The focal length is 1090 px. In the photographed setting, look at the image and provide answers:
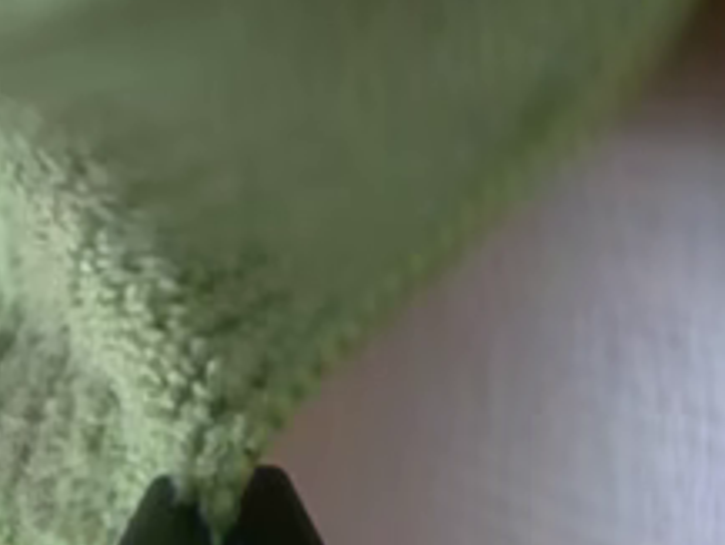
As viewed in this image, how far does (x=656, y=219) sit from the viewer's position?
143 millimetres

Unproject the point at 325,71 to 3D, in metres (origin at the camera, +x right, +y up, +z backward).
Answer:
(-0.006, 0.029, -0.156)

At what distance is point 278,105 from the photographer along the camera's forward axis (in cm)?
15.6

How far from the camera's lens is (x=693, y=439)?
14.9 centimetres

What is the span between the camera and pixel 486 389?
169 mm

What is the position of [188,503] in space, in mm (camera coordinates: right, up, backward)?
(-14, -18, -87)

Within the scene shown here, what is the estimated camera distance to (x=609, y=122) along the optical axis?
0.143 metres

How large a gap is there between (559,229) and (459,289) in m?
0.021

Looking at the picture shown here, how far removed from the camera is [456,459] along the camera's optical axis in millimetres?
177

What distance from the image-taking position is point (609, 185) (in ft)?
0.480

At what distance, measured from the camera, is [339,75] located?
0.155m

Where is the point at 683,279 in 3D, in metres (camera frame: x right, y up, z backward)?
(0.039, 0.000, -0.143)

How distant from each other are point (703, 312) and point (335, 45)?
61mm

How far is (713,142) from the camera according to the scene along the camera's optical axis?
136 mm

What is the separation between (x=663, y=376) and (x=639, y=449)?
0.012 meters
